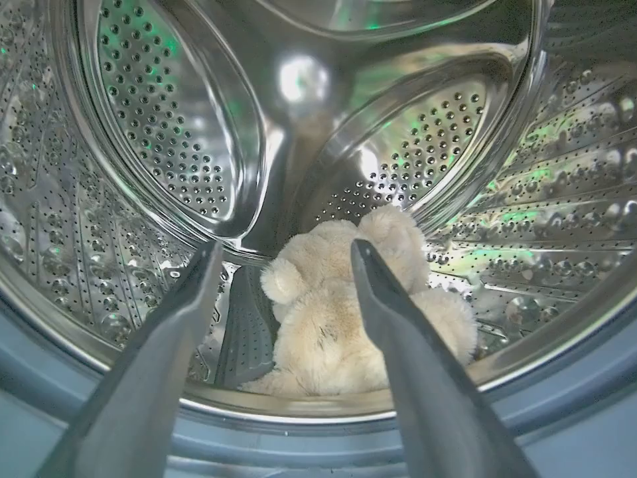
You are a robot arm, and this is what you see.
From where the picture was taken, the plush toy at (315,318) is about 28.1 cm away.
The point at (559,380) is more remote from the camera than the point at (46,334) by 2.9 cm.
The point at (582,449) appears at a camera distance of 15.1 cm.
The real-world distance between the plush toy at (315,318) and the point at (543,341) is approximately 15.9 cm.
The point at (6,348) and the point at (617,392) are 27.3 cm apart.
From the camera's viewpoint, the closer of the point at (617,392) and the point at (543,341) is the point at (617,392).
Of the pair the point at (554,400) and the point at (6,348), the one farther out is the point at (554,400).
